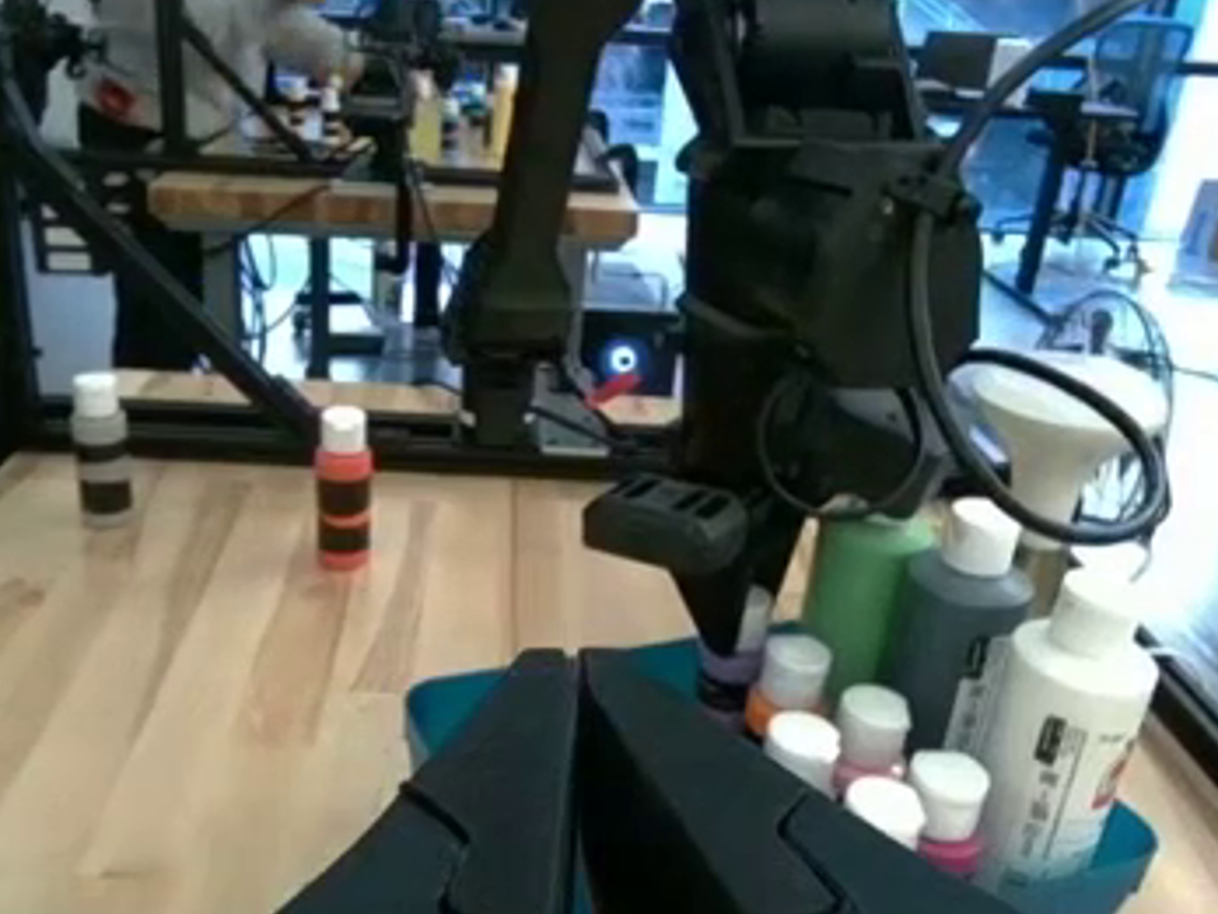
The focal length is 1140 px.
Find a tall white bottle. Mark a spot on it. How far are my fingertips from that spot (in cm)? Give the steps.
Where the fingertips would meet: at (597, 712), depth ≈ 10.9 cm
Tall white bottle: at (1072, 698), depth ≈ 39.3 cm
Forward = object depth − fingertip depth = 39.3 − 10.9 = 28.4 cm
Right of the fingertips ≈ 19.3 cm
Down from the fingertips ≈ 4.4 cm
Total distance = √(forward² + right² + down²) = √(28.4² + 19.3² + 4.4²) = 34.6 cm
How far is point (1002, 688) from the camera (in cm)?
42.0
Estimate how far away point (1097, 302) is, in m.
3.656
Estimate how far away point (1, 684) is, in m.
0.586
